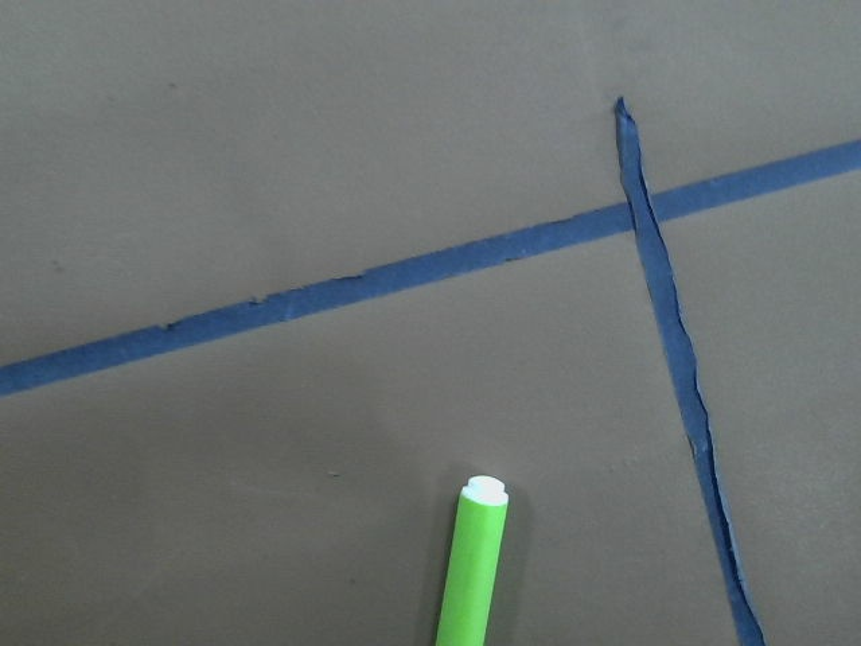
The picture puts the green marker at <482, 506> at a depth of 0.21 m.
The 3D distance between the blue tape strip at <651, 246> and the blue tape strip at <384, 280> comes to 0.09 m.
